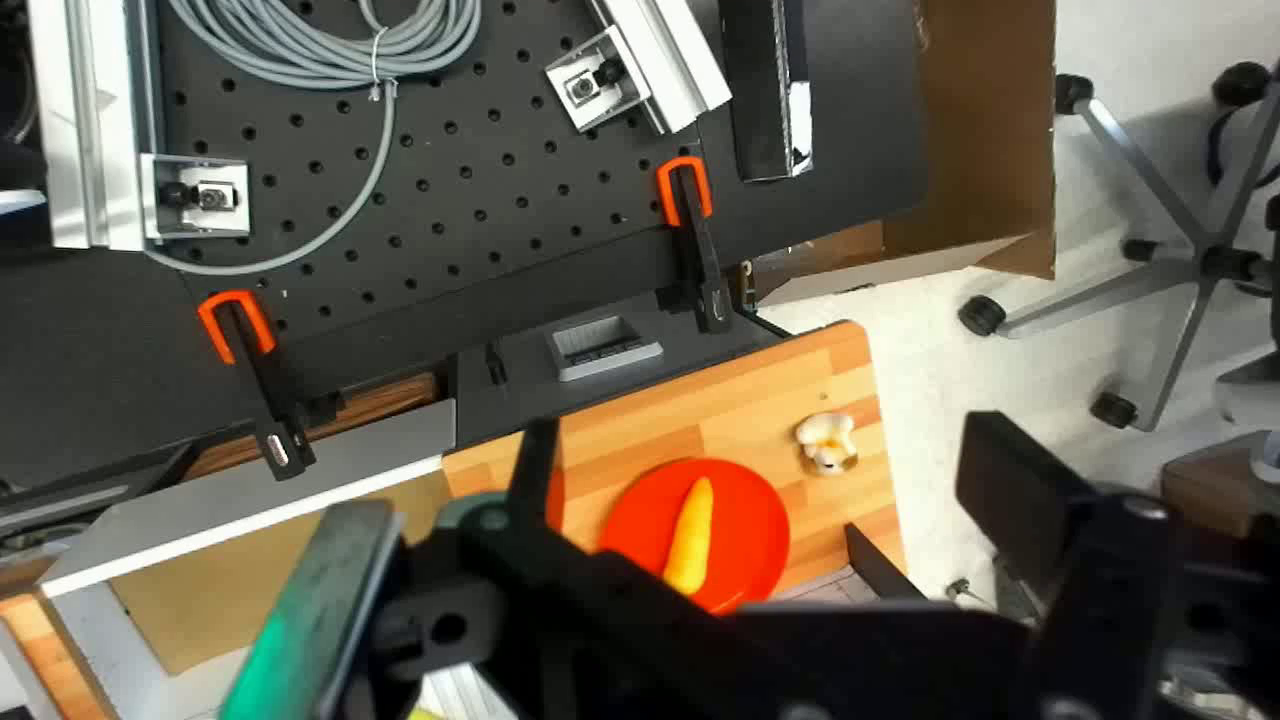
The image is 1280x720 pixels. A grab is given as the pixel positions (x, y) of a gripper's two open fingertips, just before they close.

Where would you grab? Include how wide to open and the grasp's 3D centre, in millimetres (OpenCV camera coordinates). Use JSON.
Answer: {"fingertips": [[800, 470], [852, 406]], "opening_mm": 76, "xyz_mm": [172, 72, 674]}

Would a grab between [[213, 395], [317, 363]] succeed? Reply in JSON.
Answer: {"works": true}

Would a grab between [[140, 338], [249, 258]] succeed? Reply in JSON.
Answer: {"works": false, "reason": "slips"}

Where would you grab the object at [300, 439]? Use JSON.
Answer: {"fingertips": [[235, 387], [295, 368]]}

